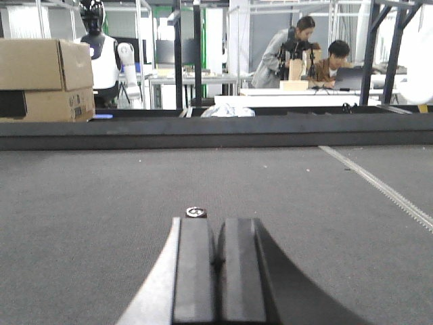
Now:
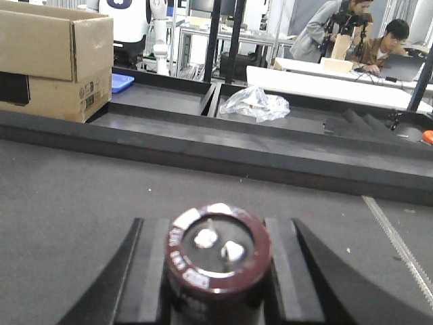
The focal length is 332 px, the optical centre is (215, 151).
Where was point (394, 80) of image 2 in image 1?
[347, 90]
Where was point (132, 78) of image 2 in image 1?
[111, 116]
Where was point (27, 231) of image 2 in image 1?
[41, 190]
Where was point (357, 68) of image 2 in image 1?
[314, 86]
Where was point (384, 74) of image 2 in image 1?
[337, 86]
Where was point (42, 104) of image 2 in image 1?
[38, 114]
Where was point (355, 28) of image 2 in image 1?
[304, 52]
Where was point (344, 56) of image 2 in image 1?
[300, 78]
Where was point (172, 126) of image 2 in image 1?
hidden
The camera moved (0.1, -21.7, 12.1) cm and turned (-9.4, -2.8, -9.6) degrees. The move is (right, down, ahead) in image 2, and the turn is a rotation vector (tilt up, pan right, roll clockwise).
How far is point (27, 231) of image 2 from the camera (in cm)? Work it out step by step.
Same point in image 1: (41, 190)
Lens distortion: small
With the camera's turn undone = (41, 190) rotated by (9.4, 2.8, 9.6) degrees = (61, 108)
Disparity in y = 108 - 231 = -123 px
Pixels from centre = 108 - 151 = -43 px
Depth = (focal length * move down - pixels from centre * move ahead) / disparity = (332 * (-21.7) - (-43) * 12.1) / (-123) = (-7204.4 - (-520.3)) / (-123) = -6684.1 / (-123) = 54.3 cm
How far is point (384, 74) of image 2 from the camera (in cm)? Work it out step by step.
Same point in image 1: (337, 86)
Lens distortion: small
With the camera's turn undone = (337, 86) rotated by (9.4, 2.8, 9.6) degrees = (376, 50)
Disparity in y = 50 - 74 = -24 px
Pixels from centre = 50 - 151 = -101 px
Depth = (focal length * move down - pixels from centre * move ahead) / disparity = (332 * (-21.7) - (-101) * 12.1) / (-24) = (-7204.4 - (-1222.1)) / (-24) = -5982.3 / (-24) = 249.3 cm
